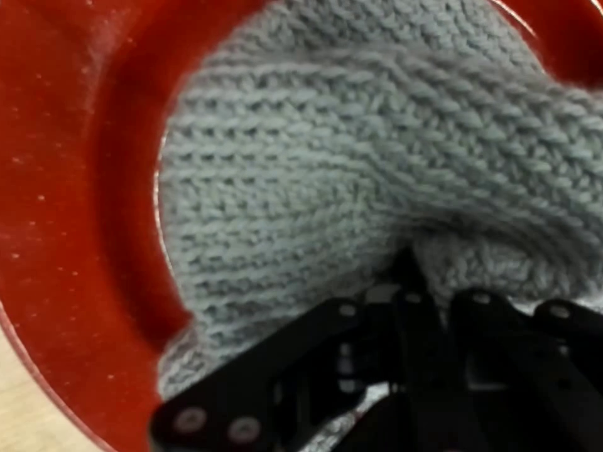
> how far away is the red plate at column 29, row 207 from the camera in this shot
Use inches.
about 6.2 in
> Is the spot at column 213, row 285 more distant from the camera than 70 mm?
yes
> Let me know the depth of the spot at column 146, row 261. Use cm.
about 17.9 cm
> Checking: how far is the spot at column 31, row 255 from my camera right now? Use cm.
about 16.0 cm
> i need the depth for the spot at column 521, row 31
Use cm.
about 15.8 cm
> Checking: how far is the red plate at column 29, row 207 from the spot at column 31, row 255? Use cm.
about 1.6 cm
